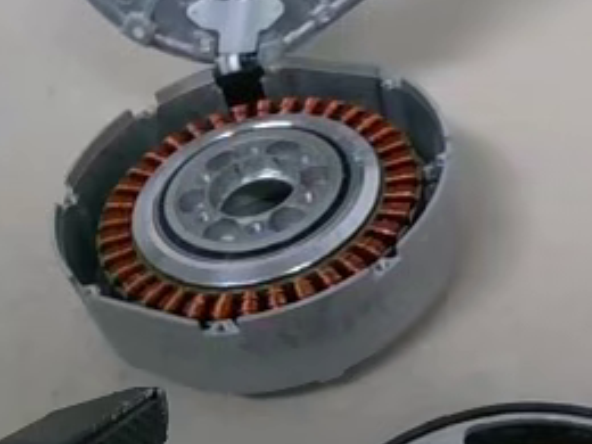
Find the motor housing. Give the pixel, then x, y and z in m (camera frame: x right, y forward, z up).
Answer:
(256, 235), at (-0.008, 0.195, -0.003)

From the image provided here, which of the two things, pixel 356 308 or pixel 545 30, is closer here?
pixel 356 308

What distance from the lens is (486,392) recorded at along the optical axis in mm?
178

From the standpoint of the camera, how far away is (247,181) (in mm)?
209

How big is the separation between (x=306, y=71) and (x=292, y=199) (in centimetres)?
4.5

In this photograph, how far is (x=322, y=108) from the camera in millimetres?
226

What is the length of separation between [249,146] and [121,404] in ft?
0.424

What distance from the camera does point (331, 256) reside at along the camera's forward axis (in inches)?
7.39

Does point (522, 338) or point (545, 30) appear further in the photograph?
point (545, 30)

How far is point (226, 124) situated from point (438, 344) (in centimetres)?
8.1

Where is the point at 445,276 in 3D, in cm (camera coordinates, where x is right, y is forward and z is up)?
(3.3, 19.7, -1.2)

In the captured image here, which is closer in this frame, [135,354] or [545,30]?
[135,354]

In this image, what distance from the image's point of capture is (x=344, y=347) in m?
0.184

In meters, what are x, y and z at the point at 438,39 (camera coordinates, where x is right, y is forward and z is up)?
(0.043, 0.275, 0.054)

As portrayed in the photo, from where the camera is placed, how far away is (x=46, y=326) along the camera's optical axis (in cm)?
22.2

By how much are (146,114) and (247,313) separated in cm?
7.4

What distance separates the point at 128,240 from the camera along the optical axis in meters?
0.207

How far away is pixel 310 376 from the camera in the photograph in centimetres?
18.5
